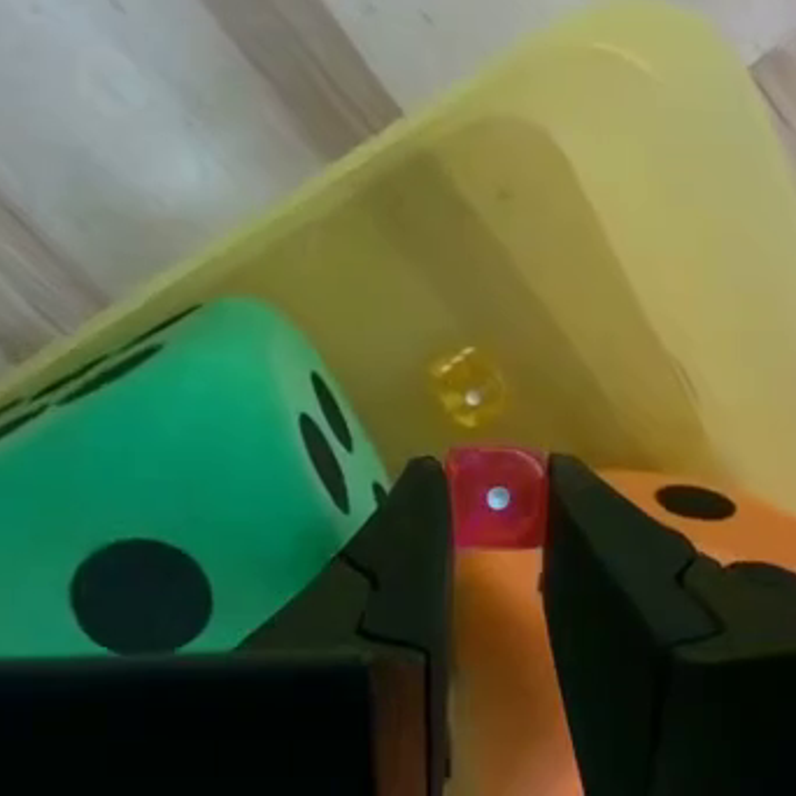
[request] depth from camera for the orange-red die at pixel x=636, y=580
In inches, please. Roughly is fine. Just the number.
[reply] 3
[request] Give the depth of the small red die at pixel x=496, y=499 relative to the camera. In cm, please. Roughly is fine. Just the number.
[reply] 10
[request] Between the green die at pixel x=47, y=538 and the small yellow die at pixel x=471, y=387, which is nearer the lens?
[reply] green die
